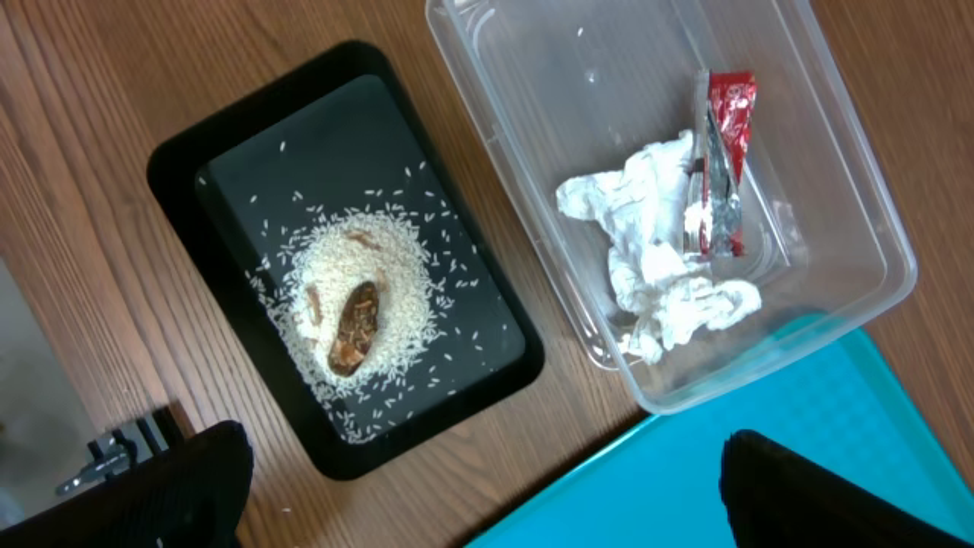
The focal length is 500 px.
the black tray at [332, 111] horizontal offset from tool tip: 11.7 cm left
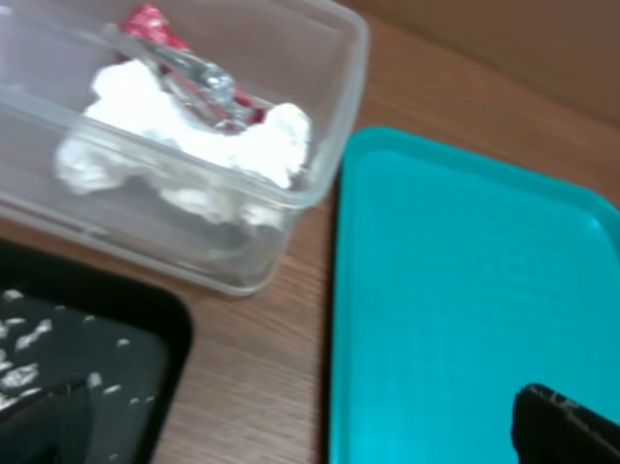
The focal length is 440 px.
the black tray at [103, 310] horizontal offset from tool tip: 11.2 cm left
